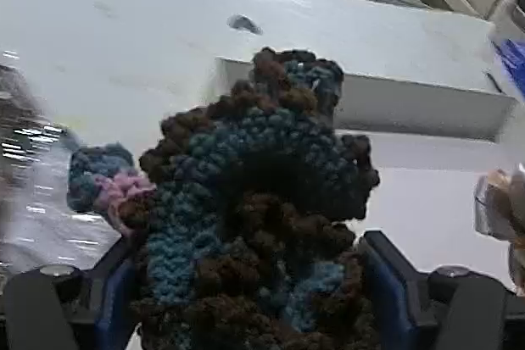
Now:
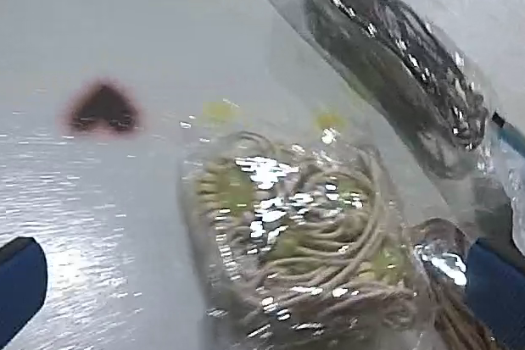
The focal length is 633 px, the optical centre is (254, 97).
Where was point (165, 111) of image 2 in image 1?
out of view
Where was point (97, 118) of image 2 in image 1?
out of view
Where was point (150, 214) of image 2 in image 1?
out of view
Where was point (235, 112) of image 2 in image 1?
out of view
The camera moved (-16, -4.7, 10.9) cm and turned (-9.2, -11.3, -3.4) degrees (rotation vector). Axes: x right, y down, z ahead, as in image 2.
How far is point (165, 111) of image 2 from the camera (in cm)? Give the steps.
Same point in image 1: out of view, so can't triangulate
Estimated depth ≈ 27.3 cm
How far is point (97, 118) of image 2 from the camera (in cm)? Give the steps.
Same point in image 1: out of view, so can't triangulate
Estimated depth ≈ 26.2 cm
